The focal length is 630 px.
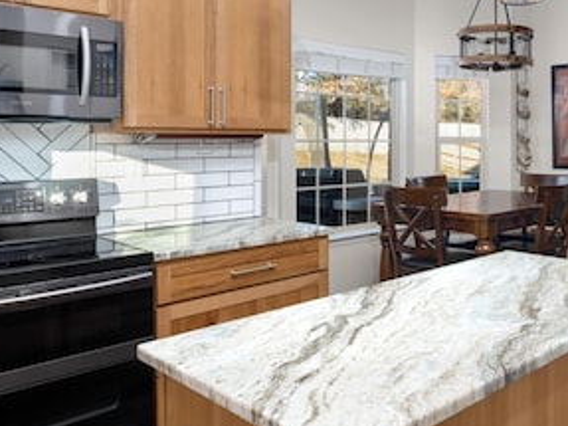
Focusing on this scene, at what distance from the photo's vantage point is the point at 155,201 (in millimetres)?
3231

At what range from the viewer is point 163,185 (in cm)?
325

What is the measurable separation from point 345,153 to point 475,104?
148 cm

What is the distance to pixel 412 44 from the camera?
503cm

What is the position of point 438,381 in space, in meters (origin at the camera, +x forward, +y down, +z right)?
(1.03, 0.27, 0.25)

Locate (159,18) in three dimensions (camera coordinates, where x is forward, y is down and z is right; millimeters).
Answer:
(2808, -842, -523)

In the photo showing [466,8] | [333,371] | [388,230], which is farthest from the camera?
[466,8]

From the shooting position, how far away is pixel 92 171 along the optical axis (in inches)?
119

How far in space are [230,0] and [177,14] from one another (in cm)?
29

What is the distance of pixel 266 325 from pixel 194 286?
1.26 m

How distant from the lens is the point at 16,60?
251cm

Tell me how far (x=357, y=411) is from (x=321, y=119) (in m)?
3.80

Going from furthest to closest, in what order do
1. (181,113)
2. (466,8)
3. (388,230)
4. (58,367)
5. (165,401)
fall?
(466,8) > (388,230) > (181,113) > (58,367) > (165,401)

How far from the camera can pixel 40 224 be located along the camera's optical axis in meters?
2.77

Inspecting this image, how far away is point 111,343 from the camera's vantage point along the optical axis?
2.45 metres

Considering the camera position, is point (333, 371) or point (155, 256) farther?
point (155, 256)

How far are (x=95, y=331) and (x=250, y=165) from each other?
4.59 ft

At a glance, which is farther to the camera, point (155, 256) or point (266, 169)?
point (266, 169)

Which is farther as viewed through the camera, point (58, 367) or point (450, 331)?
point (58, 367)

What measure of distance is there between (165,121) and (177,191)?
517mm

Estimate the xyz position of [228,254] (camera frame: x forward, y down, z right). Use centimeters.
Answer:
(273, 16, -21)

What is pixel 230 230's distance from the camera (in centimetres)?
308

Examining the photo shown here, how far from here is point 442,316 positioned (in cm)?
141
